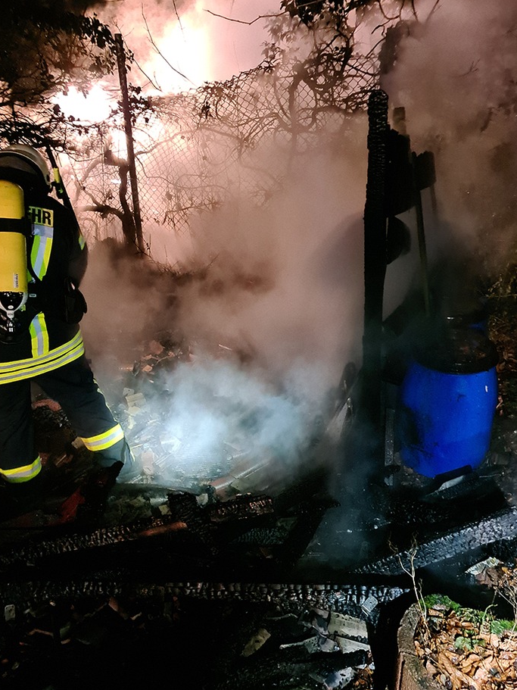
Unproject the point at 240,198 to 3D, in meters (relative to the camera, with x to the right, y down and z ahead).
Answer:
(-0.32, -2.53, 7.81)

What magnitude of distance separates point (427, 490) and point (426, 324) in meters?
1.42

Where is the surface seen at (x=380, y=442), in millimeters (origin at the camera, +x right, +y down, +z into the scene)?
(1089, 884, 3809)

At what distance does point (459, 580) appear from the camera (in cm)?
298

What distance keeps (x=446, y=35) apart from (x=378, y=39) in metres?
1.80

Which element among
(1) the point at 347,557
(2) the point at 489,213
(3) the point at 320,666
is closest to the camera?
(3) the point at 320,666

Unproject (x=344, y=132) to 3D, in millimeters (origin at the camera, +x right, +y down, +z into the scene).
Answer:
(1352, -3318, 7119)

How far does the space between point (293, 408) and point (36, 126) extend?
5845mm

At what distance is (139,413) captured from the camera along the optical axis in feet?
16.6

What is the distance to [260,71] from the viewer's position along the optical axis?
23.7 ft

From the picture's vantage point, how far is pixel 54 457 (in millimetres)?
4504

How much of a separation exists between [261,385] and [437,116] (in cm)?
402

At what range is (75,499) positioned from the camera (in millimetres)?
3509

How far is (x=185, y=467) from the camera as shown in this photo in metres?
4.33

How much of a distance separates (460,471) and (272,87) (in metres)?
6.46

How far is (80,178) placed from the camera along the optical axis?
7.31 meters

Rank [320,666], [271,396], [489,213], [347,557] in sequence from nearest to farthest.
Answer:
[320,666], [347,557], [271,396], [489,213]

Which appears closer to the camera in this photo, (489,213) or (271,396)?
(271,396)

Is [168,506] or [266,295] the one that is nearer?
[168,506]

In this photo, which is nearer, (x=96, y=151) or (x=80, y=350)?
(x=80, y=350)

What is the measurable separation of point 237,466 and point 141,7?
312 inches

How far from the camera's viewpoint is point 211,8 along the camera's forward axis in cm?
763

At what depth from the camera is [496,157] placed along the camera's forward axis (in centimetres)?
717
